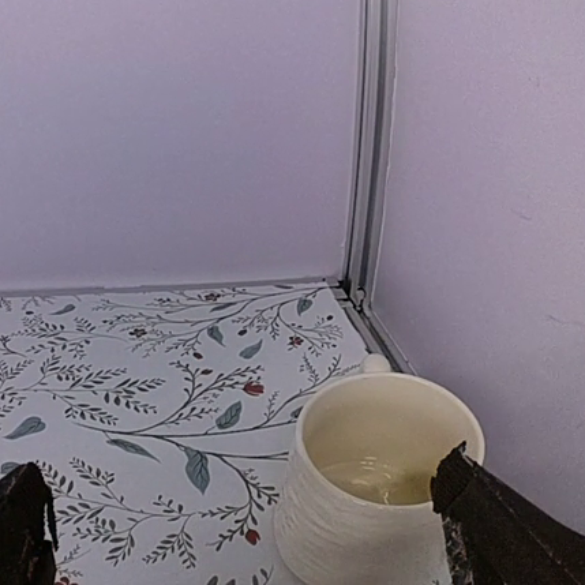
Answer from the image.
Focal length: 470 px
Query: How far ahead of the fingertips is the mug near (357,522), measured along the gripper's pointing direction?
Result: 3.8 cm
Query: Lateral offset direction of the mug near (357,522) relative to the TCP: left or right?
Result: Right
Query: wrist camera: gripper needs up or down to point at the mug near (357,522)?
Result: Down
